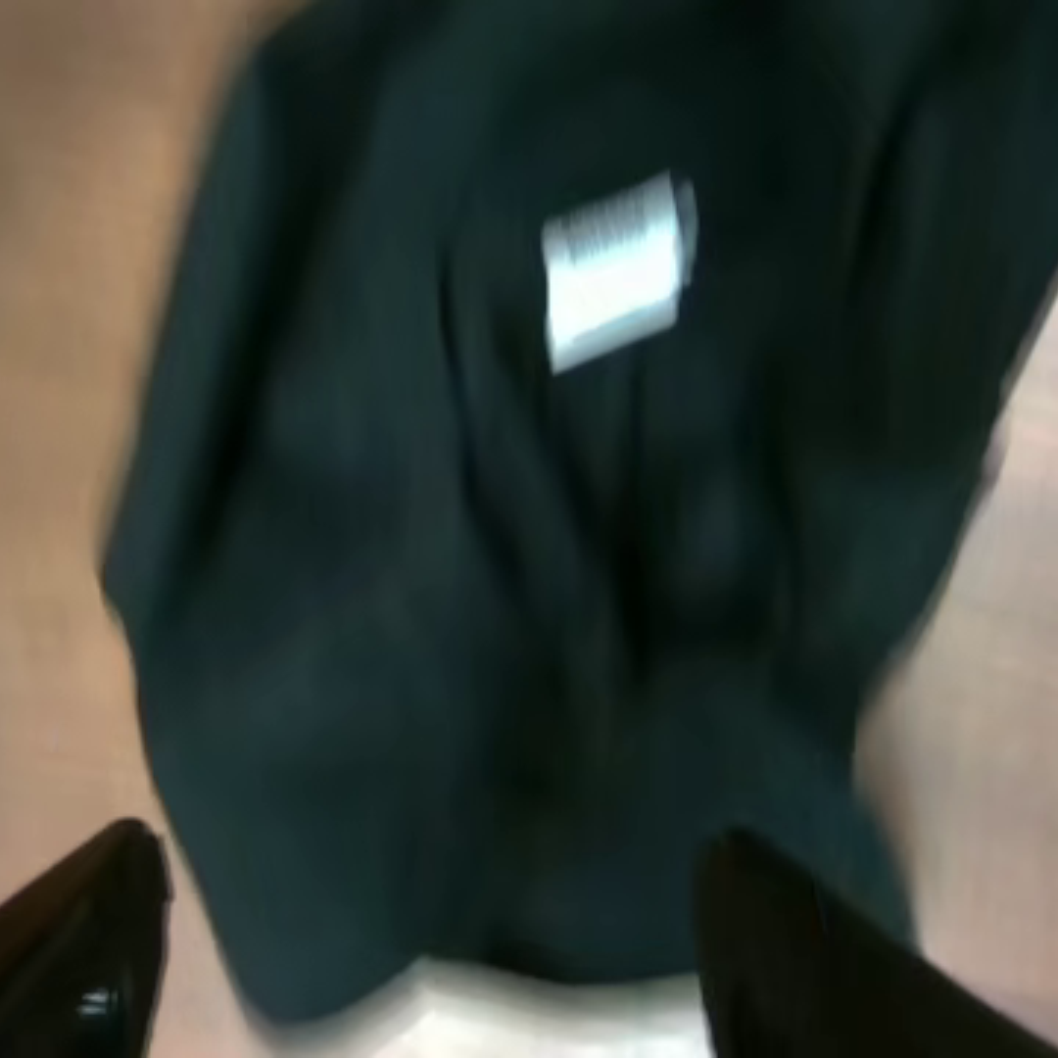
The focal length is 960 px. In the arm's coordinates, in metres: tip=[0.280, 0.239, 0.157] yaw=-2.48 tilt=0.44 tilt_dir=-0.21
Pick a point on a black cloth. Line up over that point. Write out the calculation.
Black cloth: pixel (524, 598)
Spot straight below the gripper: (607, 607)
Offset right in the picture: about -0.022 m
Offset up in the picture: about 0.002 m
Picture right, in the arm's axes = (cos(yaw), sin(yaw)) = (cos(-2.48), sin(-2.48)) = (-0.789, -0.614)
Picture up, in the arm's axes = (-sin(yaw), cos(yaw)) = (0.614, -0.789)
Move = offset right * picture right + offset up * picture up = -0.022 * (-0.789, -0.614) + 0.002 * (0.614, -0.789) = (0.019, 0.012) m
Goal = tip + move = (0.280, 0.239) + (0.019, 0.012) = (0.299, 0.251) m
Distance to move = sqrt(0.019^2 + 0.012^2) = 0.022 m
Already lined up (within 0.02 m)? 0.022 >= 0.02, so no
